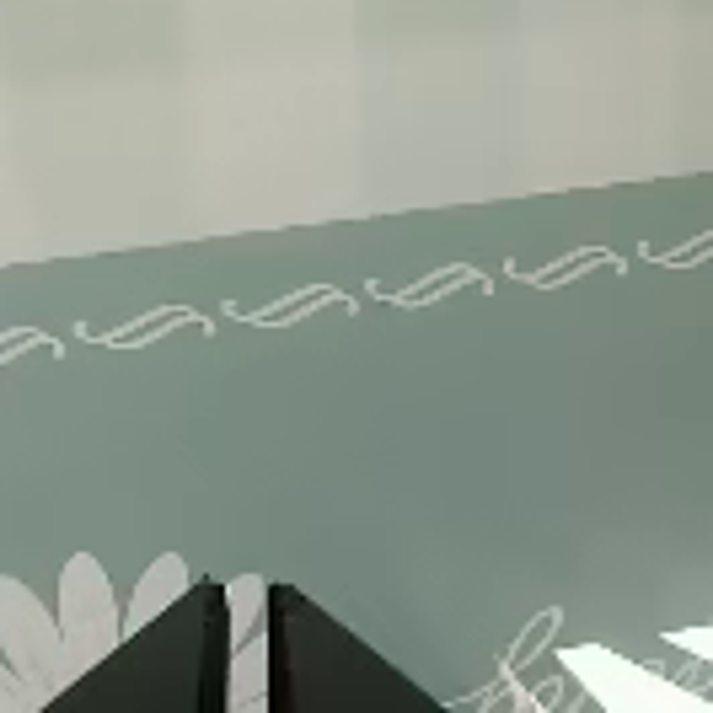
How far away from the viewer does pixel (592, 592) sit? Roughly 351 mm from the viewpoint.
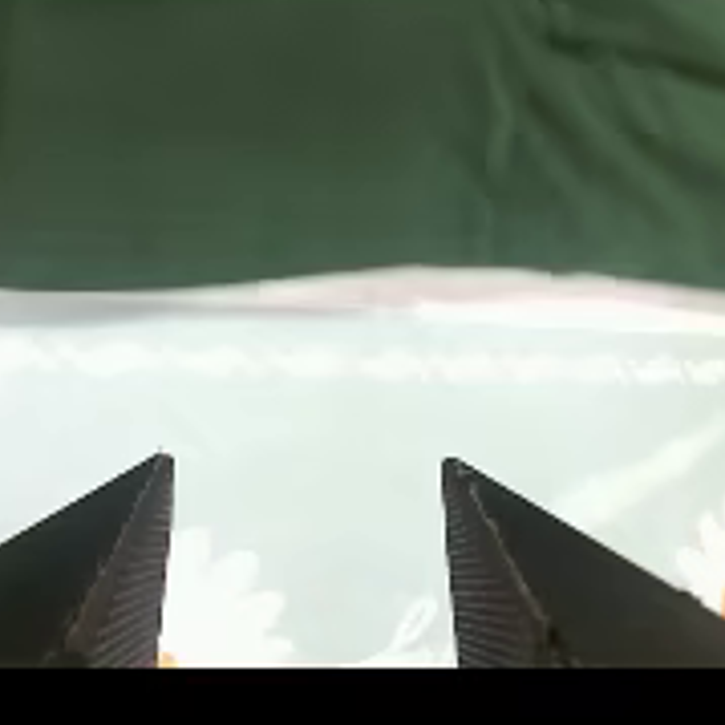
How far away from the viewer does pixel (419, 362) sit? Roughly 365 mm from the viewpoint.
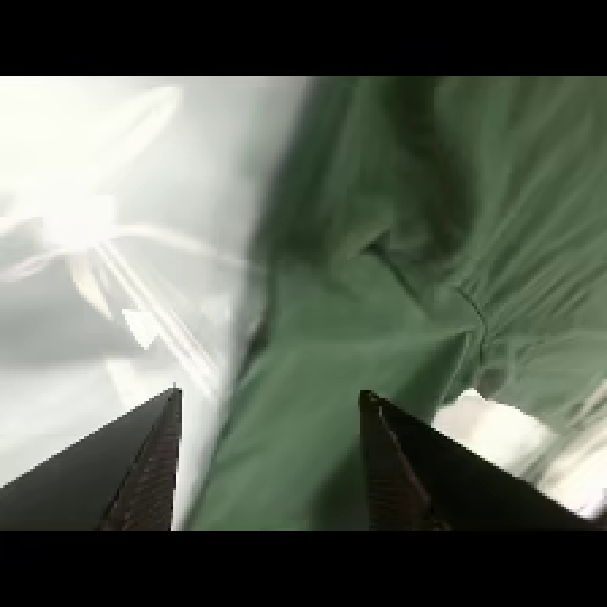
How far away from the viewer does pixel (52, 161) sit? Roughly 124 mm from the viewpoint.
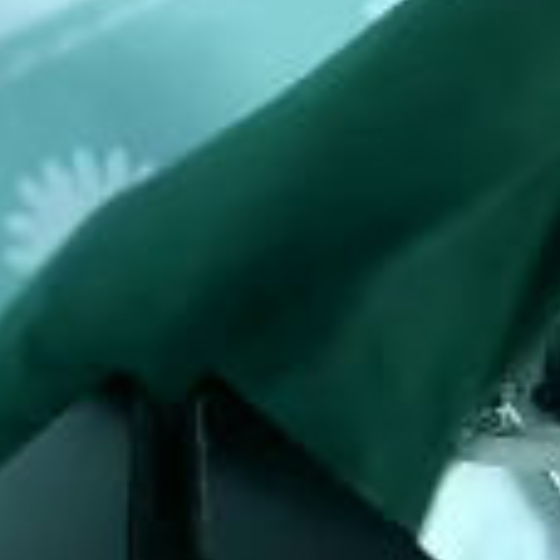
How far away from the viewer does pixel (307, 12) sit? Roughly 745 mm from the viewpoint.
